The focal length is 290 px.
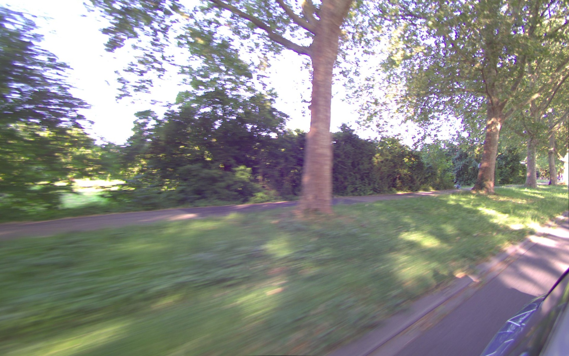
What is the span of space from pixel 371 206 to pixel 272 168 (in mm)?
6363

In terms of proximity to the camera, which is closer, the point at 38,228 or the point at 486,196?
the point at 38,228

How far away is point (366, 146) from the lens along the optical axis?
1956cm

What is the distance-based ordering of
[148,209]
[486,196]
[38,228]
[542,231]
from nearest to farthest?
[38,228]
[542,231]
[148,209]
[486,196]

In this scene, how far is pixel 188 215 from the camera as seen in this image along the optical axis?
28.1 feet

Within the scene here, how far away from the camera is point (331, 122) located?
8.40 m

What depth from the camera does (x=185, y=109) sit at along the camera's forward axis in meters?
13.9

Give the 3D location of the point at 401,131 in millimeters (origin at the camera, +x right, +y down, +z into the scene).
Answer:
(9157, -3146, 22265)

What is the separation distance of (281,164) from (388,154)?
32.8 ft

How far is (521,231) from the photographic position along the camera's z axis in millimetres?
7085

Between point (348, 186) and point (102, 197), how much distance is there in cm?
1290

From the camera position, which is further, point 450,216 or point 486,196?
point 486,196

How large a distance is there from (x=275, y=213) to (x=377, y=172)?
13819 mm

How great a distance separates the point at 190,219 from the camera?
7216 mm

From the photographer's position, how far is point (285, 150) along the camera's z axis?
14739mm

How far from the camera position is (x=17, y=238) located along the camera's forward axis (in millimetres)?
5211

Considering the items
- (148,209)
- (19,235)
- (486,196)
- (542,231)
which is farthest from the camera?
(486,196)

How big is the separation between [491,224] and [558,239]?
1299 millimetres

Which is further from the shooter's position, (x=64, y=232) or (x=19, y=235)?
(x=64, y=232)

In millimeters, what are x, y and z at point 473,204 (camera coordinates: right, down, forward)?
(7869, 1191, 12011)

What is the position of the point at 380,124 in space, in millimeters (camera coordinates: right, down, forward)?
(7253, -3509, 21369)

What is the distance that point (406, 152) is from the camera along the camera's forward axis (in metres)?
23.0

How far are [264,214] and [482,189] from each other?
1718 centimetres
